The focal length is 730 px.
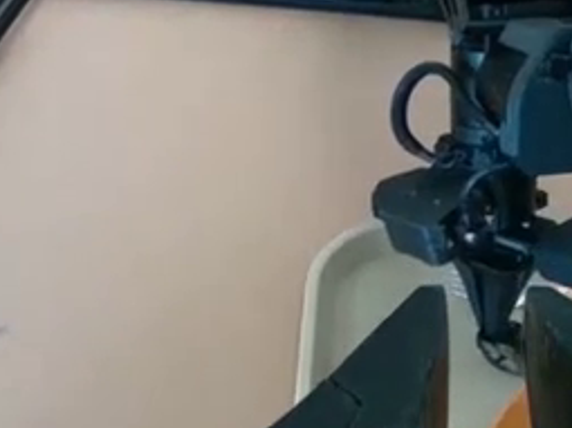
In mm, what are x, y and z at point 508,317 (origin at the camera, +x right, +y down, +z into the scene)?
(147, 69, 466)

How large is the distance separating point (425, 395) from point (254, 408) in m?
0.450

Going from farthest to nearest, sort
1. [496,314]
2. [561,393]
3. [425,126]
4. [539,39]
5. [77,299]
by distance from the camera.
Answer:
[425,126] > [77,299] > [496,314] > [539,39] > [561,393]

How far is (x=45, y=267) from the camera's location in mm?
597

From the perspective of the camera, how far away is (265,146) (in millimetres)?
686

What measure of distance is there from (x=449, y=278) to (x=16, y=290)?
12.79 inches

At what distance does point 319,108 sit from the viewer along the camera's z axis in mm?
725

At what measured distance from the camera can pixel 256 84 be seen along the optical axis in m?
0.752

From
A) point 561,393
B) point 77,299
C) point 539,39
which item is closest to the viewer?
point 561,393

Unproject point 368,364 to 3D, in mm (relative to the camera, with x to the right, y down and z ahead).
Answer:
(9, 16, 78)

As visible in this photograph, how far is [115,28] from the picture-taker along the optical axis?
0.822 meters

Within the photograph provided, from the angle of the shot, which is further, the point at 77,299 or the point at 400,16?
the point at 400,16

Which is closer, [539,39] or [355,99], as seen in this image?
[539,39]

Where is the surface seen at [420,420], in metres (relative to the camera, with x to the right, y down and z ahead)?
(0.012, 0.019, 0.065)

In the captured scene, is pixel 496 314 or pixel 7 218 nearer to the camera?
pixel 496 314

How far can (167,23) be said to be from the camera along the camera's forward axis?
0.829m

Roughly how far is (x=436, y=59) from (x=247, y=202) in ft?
0.956

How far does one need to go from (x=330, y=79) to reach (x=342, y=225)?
8.08 inches

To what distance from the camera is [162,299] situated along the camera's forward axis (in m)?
0.572

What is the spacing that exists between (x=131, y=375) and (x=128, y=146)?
0.780 ft

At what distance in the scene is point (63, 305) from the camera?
1.873 feet

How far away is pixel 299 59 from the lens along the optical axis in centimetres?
78.3

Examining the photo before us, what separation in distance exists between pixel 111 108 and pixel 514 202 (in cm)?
44.1
